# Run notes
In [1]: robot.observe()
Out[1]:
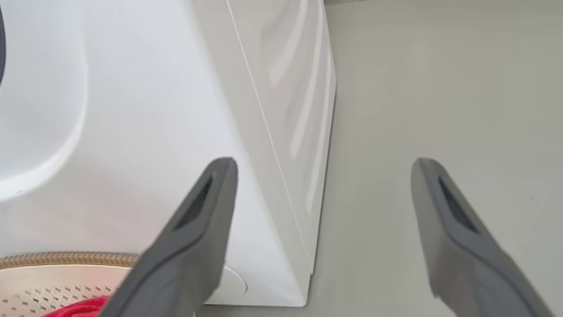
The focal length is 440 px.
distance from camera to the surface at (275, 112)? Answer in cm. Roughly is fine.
Estimated at 39 centimetres.
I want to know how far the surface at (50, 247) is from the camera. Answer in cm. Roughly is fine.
Depth: 47 centimetres.
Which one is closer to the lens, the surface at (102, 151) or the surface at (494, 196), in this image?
The surface at (102, 151), I think.
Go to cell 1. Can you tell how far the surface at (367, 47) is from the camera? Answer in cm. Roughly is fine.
About 87 centimetres from the camera.
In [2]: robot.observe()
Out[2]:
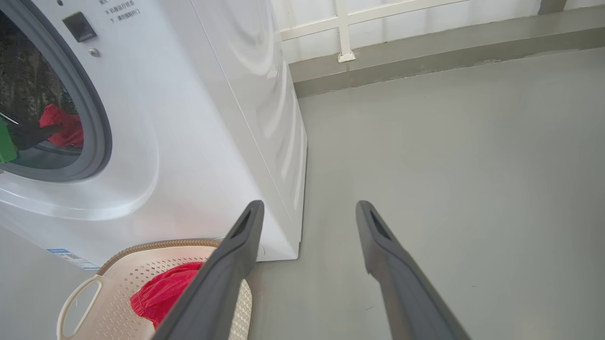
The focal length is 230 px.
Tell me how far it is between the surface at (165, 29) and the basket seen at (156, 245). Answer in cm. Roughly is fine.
I get 37 centimetres.
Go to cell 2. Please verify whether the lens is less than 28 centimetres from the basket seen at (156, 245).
No
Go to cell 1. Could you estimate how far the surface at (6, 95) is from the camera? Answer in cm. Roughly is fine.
Maybe 34 centimetres.
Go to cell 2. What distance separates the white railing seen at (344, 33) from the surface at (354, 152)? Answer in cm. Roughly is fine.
Close to 59 centimetres.
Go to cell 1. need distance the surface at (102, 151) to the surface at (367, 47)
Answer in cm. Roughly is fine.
Close to 65 centimetres.
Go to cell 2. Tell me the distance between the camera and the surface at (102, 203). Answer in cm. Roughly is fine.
The surface at (102, 203) sits about 38 centimetres away.
